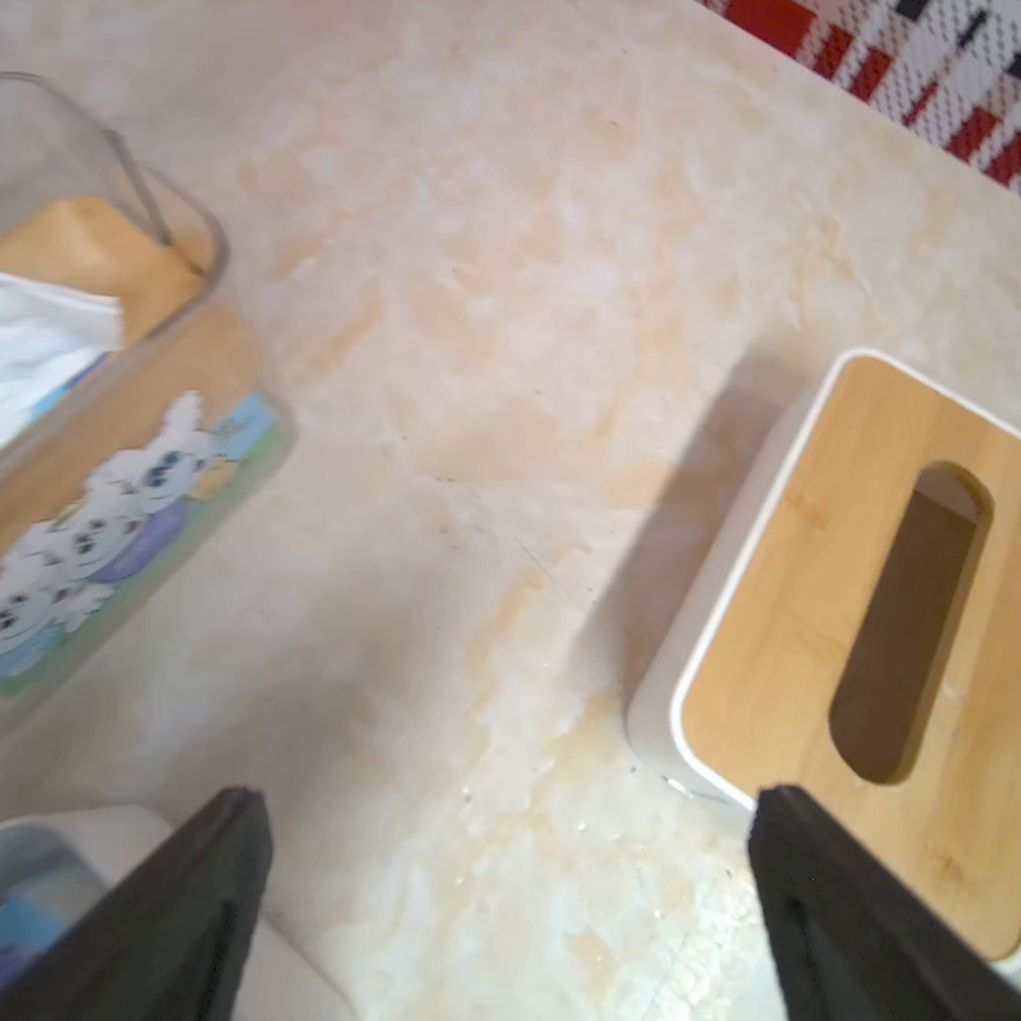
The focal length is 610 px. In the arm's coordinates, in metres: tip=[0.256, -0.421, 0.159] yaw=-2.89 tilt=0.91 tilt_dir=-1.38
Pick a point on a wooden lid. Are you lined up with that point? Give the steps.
Wooden lid: at (955, 619)
Spot straight below the gripper: (477, 802)
Gap right in the image ≈ 0.162 m
Gap up in the image ≈ 0.052 m
Image right, in the arm's axes = (cos(yaw), sin(yaw)) = (cos(-2.89), sin(-2.89)) = (-0.969, -0.249)
Image up, in the arm's axes = (-sin(yaw), cos(yaw)) = (0.249, -0.969)
Move = gap right · image right + gap up · image up = 0.162 · (-0.969, -0.249) + 0.052 · (0.249, -0.969) = (-0.144, -0.091) m
Target = tip + move = (0.256, -0.421) + (-0.144, -0.091) = (0.112, -0.512) m
Length of the move = √((-0.144)² + (-0.091)²) = 0.170 m
Lined up (within 0.02 m)? 0.170 ≥ 0.02, so no
